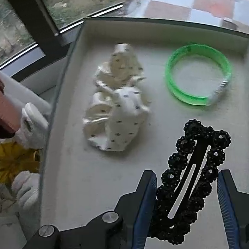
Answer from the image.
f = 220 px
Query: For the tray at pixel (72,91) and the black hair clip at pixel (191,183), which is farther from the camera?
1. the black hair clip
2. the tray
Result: 2
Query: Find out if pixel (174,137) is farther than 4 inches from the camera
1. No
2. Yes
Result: 2
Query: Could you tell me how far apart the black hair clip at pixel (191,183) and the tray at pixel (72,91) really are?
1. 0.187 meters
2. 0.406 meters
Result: 1
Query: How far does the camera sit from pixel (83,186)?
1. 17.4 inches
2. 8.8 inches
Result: 2
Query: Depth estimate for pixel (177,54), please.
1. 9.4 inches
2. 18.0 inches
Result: 1
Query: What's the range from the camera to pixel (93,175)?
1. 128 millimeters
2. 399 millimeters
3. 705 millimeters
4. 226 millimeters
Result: 4
